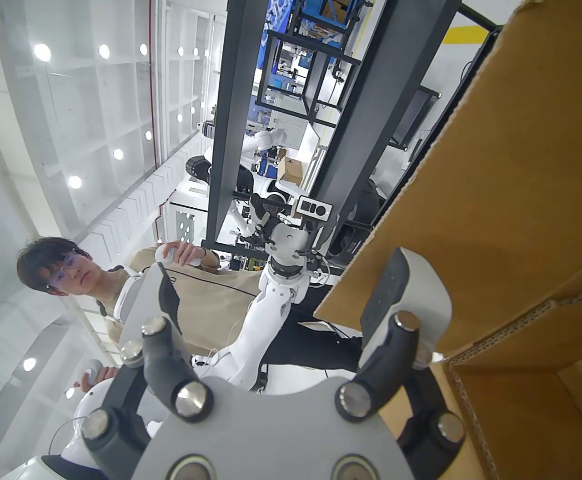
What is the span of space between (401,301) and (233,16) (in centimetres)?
49.5

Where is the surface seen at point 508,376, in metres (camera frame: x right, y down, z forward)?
(0.173, 0.106, 0.154)

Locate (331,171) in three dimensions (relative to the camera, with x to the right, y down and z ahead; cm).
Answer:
(15.5, -21.5, 71.9)

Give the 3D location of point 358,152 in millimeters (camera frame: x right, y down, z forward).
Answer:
(184, -212, 541)

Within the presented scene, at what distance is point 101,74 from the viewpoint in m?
3.223

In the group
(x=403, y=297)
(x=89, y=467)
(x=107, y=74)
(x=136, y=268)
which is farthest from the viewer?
(x=107, y=74)

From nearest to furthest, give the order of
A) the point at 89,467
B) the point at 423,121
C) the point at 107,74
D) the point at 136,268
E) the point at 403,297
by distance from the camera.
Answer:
1. the point at 403,297
2. the point at 89,467
3. the point at 136,268
4. the point at 423,121
5. the point at 107,74

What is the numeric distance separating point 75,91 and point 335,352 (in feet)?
15.150

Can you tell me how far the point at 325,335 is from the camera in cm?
84.9

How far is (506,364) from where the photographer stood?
15.5cm

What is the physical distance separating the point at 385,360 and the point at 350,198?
513 millimetres

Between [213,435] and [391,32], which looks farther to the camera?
[391,32]

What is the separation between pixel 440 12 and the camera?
0.314m

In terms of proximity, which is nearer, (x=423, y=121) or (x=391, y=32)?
(x=391, y=32)

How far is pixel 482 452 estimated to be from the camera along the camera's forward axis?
0.124m

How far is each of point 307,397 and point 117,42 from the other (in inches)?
210.09

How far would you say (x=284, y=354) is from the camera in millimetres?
808

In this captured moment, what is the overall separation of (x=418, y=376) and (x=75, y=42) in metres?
4.796

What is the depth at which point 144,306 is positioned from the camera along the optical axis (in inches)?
3.57

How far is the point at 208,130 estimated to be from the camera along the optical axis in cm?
54.9

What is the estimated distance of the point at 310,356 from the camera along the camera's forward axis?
2.657 feet

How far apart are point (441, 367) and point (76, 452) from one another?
54.4cm

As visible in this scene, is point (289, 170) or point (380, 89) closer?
point (380, 89)
